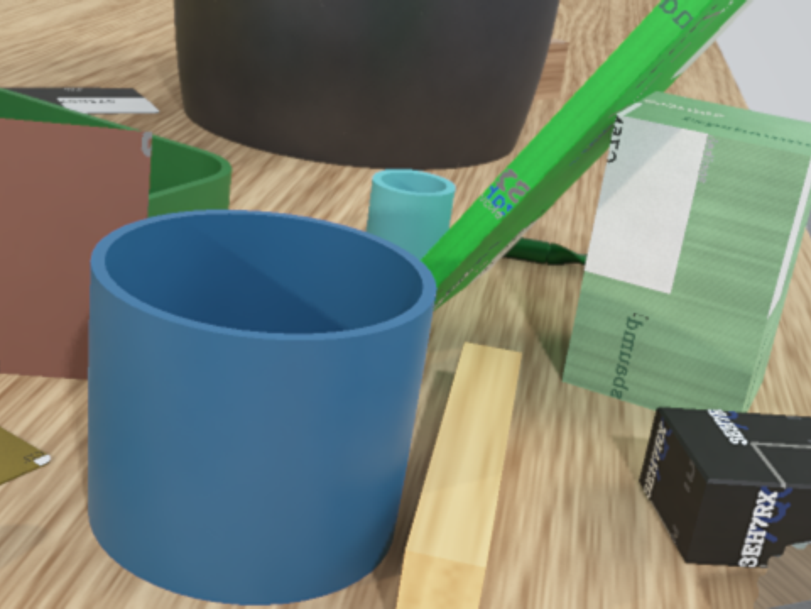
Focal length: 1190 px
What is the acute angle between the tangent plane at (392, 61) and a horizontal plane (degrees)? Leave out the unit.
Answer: 86
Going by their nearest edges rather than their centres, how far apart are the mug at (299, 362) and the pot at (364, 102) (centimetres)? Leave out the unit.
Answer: 23.7
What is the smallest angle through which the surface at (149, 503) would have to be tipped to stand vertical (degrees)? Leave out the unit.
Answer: 1
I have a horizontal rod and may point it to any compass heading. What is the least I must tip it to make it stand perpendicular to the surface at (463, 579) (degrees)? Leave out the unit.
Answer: 0
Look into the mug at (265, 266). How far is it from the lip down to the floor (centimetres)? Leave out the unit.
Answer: 6.3
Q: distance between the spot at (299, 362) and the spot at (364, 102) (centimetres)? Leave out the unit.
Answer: 34.9
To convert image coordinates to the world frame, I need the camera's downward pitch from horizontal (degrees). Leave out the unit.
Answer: 22
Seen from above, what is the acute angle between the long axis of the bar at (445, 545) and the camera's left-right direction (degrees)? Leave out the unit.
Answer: 81
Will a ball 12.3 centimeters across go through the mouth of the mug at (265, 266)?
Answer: No
